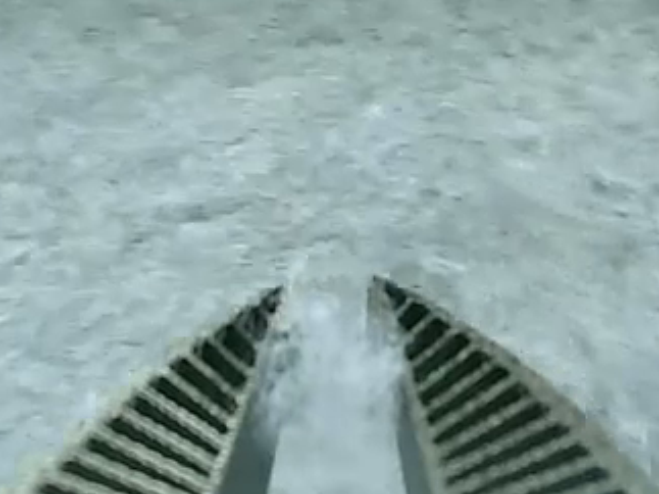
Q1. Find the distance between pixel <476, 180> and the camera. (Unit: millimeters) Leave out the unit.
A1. 266

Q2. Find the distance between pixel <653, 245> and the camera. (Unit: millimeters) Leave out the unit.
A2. 256

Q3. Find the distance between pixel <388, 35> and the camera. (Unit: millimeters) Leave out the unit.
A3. 295

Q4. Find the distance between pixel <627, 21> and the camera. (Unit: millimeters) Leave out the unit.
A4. 301

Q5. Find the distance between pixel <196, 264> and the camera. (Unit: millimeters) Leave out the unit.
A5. 250

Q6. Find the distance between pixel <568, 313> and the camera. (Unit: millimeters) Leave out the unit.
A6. 245

